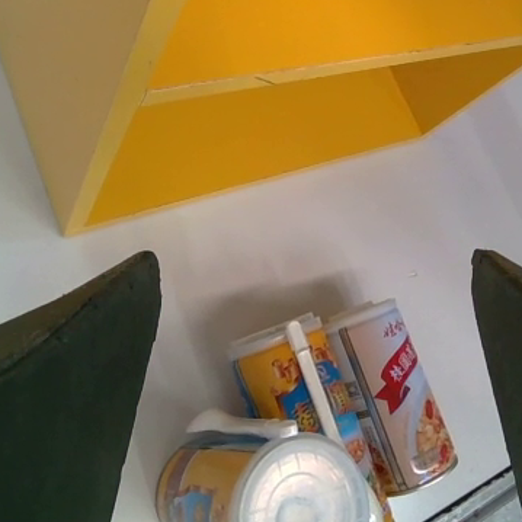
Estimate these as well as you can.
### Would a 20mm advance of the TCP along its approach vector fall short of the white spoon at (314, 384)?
yes

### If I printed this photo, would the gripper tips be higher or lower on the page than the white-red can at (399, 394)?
higher

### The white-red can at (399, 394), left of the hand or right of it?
right

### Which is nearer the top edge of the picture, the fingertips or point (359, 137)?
point (359, 137)

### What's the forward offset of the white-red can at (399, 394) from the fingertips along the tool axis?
5.8cm

